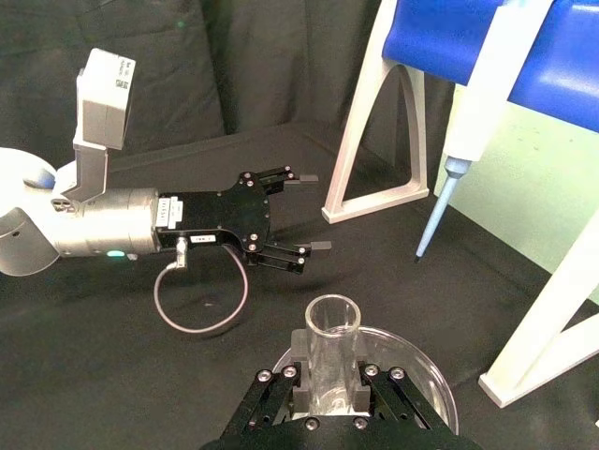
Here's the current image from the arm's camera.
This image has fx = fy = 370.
**Question:** For the spot at pixel [221, 377] and the spot at pixel [194, 82], whose distance to the camera is larger?
**Answer:** spot at pixel [194, 82]

**Question:** Pick the nearer of the spot at pixel [389, 215] and the spot at pixel [428, 118].
**Answer:** spot at pixel [389, 215]

**Question:** Which of the spot at pixel [436, 161] and the spot at pixel [288, 33] is at the greater distance from the camera?
**Answer:** spot at pixel [436, 161]

**Question:** Find the depth of the spot at pixel [153, 260]. Report lengths in inches. Just the number.
**Answer:** 17.5

**Question:** Q: distance between the spot at pixel [288, 33] and the spot at pixel [194, 82] (inches)? Just the number.
**Answer:** 7.7

